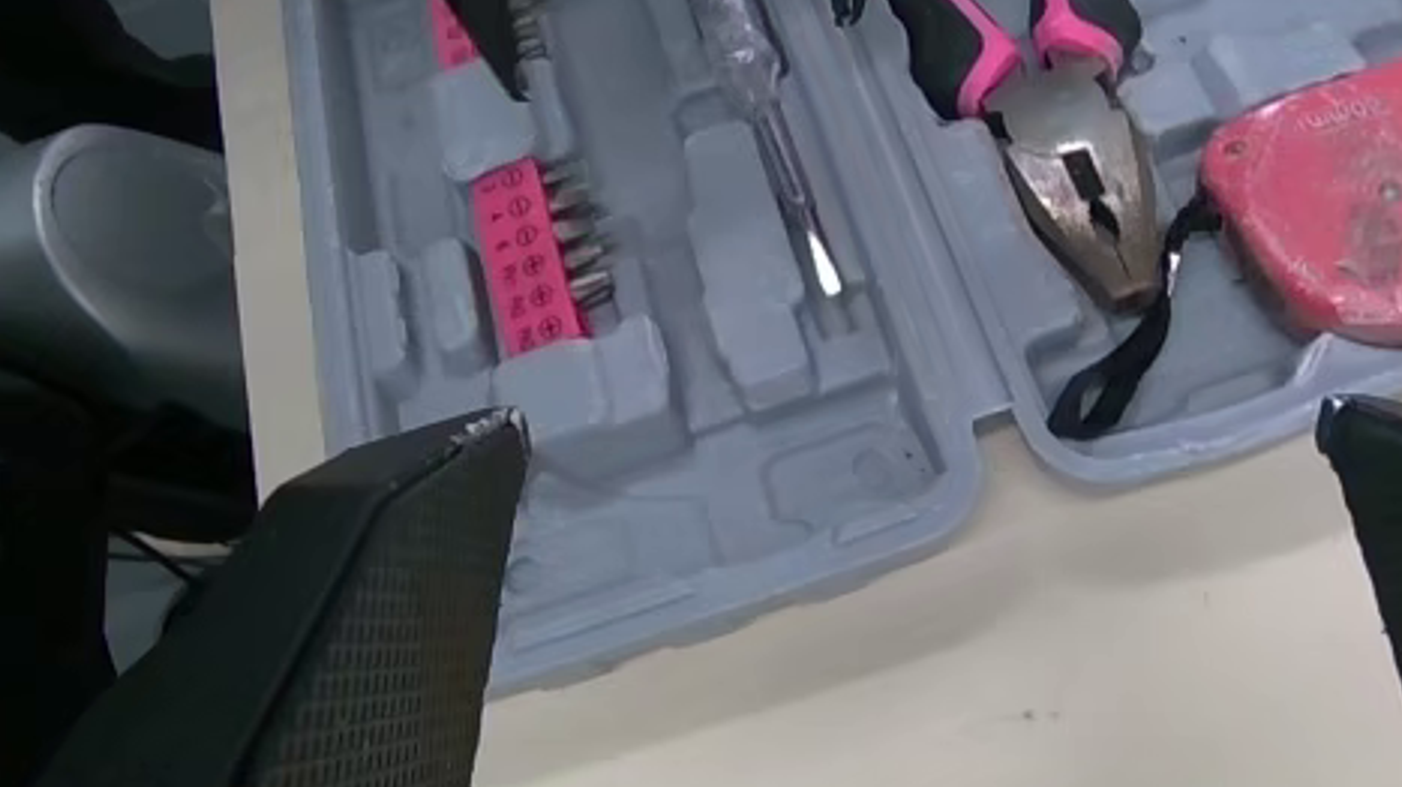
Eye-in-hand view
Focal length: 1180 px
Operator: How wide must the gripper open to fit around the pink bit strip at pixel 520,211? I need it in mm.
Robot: 17 millimeters.
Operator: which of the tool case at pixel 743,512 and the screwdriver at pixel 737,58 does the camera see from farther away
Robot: The screwdriver.
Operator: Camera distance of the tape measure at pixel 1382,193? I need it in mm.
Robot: 218 millimeters.
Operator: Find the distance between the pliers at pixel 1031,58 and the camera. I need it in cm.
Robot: 25.6 centimeters.
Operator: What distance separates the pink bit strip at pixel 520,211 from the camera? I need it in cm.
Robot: 25.0 centimeters.
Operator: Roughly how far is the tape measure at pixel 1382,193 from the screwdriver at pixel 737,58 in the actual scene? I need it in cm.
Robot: 13.4 centimeters.
